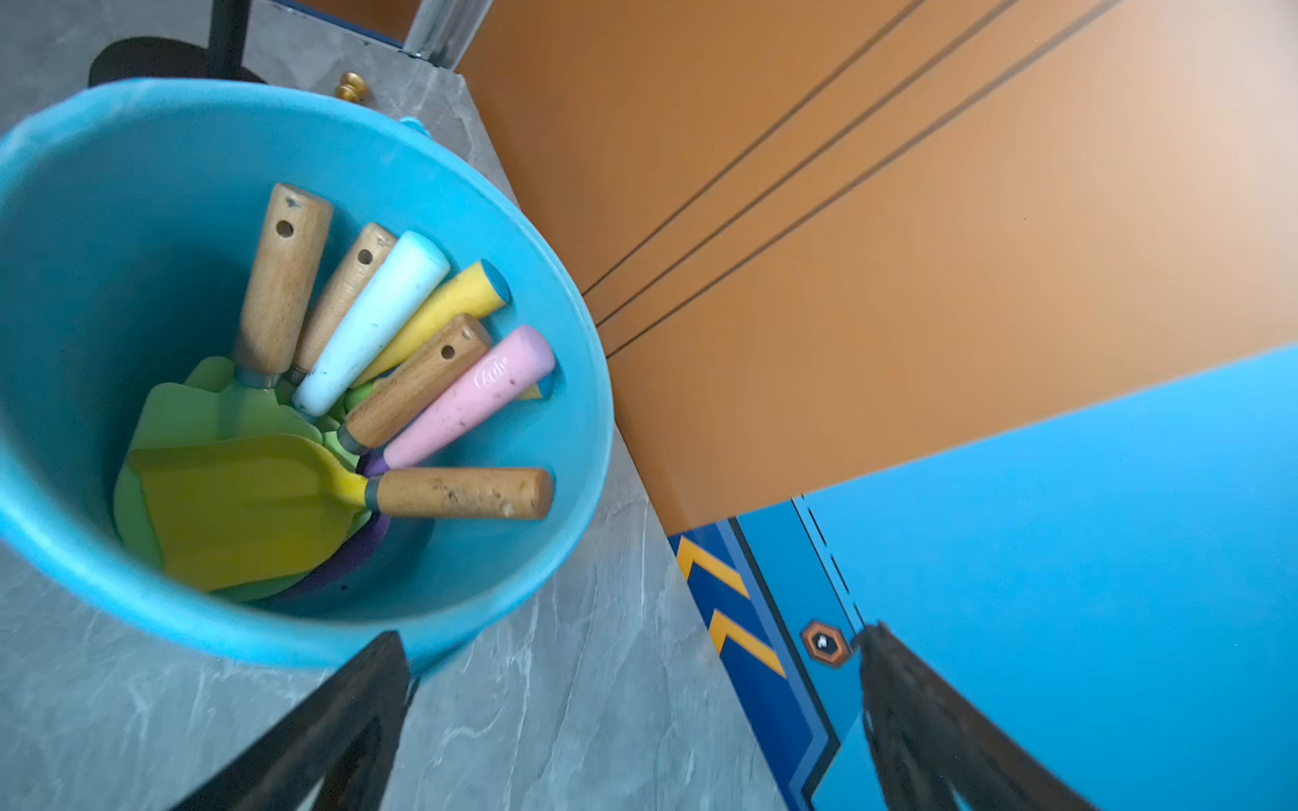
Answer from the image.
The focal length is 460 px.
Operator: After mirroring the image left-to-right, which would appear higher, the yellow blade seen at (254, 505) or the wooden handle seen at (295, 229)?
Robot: the wooden handle
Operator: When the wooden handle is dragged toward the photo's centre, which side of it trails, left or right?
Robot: left
